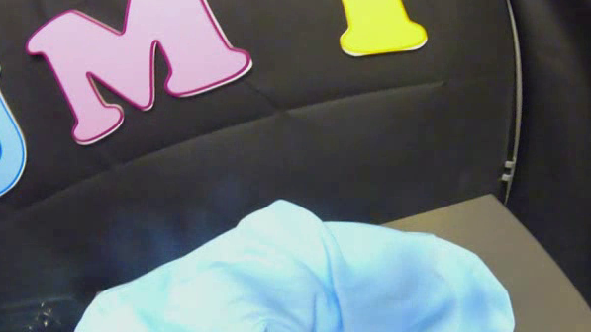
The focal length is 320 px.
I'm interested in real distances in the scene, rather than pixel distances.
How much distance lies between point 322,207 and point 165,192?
0.315 metres

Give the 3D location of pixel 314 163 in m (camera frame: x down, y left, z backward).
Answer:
(-0.006, -0.035, -0.611)

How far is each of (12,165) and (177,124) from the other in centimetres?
41.2

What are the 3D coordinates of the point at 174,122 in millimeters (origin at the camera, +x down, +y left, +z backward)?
(-98, 211, -550)

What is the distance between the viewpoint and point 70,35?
1.463ft

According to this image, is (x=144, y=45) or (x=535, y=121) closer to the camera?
(x=144, y=45)

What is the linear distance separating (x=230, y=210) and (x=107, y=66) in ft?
1.330

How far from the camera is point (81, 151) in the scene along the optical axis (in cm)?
54.0

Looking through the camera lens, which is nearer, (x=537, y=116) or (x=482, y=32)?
(x=482, y=32)

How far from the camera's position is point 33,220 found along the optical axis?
22.52 inches

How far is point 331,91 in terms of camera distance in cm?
55.6

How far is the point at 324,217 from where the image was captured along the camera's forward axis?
66.0cm

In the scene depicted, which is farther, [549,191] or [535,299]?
[549,191]

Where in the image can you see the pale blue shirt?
(335, 300)

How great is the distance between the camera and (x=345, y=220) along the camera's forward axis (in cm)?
67.2

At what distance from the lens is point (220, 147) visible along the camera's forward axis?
579 mm

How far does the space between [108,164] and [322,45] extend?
46.3 centimetres

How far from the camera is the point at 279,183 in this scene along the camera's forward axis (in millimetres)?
619
